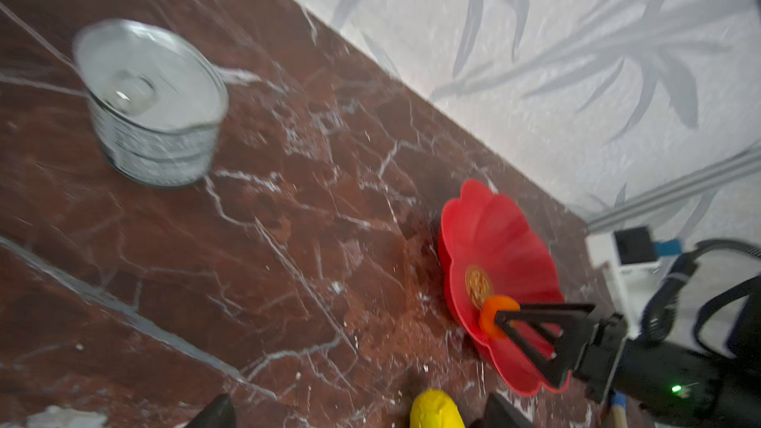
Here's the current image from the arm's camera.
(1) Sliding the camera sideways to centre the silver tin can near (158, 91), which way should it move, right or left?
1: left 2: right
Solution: 1
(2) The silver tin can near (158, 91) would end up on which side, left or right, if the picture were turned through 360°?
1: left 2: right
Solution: 1
